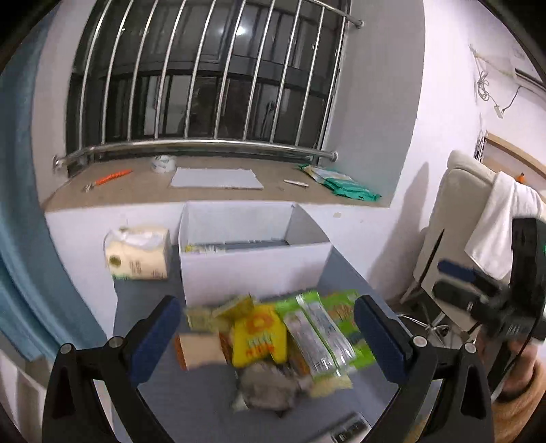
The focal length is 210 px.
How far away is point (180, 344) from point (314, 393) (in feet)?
0.681

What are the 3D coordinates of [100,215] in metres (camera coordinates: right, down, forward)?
(-0.405, -0.048, 0.383)

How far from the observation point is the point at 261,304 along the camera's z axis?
1.177 ft

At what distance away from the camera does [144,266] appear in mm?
361

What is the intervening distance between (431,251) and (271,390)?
834 mm

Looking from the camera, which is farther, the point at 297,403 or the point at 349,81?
the point at 349,81

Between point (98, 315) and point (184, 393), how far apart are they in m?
0.588

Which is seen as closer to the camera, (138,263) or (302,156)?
(138,263)

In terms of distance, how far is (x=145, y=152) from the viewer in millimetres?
799

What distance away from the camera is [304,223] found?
511mm

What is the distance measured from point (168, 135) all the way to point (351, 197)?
2.563 ft

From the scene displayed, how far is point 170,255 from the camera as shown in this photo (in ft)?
1.434

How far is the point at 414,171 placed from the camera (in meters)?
0.680

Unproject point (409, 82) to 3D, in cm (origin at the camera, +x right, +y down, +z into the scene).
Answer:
(54.7, -59.8, 51.0)

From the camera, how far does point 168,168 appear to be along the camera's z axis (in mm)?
633

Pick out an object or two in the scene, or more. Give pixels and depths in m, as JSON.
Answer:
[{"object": "white box", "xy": [252, 272], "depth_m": 0.361}]

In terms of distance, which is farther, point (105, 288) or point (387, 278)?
point (387, 278)

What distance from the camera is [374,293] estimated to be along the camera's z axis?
0.470m
